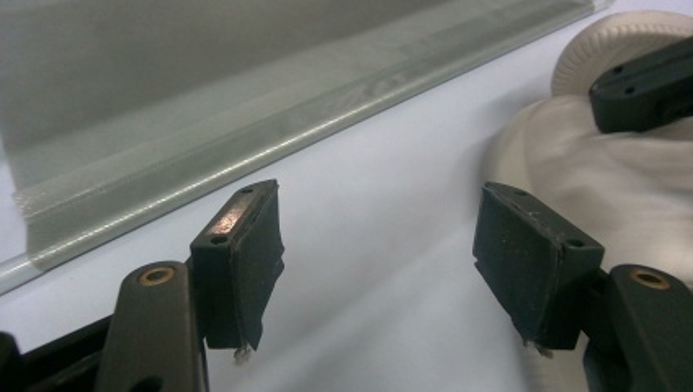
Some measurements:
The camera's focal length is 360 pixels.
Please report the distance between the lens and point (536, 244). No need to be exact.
about 3 inches
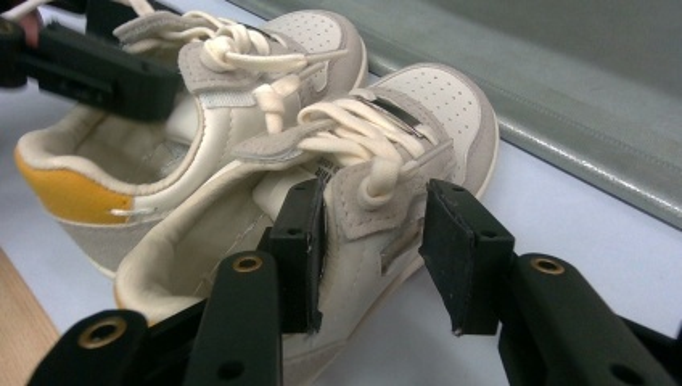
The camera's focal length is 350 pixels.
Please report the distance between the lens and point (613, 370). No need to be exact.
about 2 inches
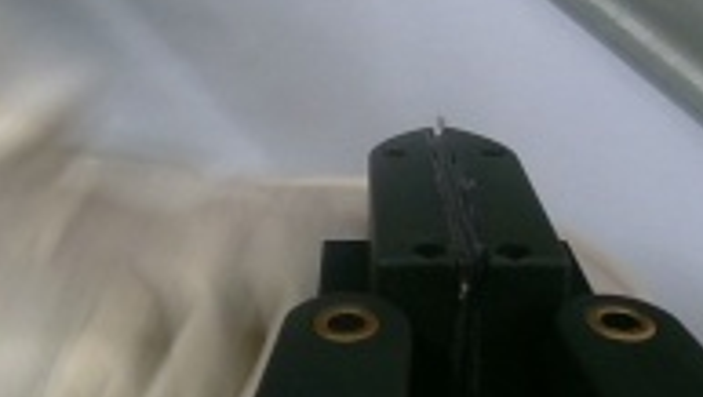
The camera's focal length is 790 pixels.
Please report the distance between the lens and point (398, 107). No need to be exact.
about 7 inches
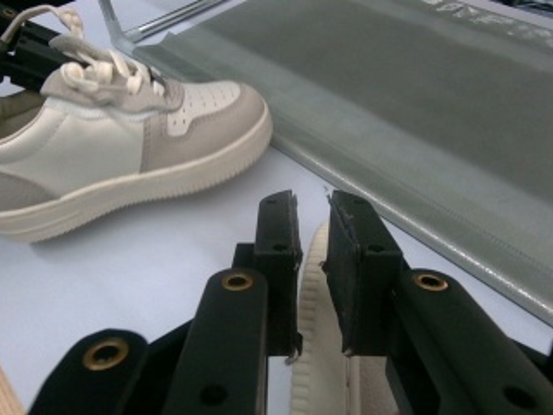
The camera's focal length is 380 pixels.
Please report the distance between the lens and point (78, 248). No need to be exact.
about 8 inches
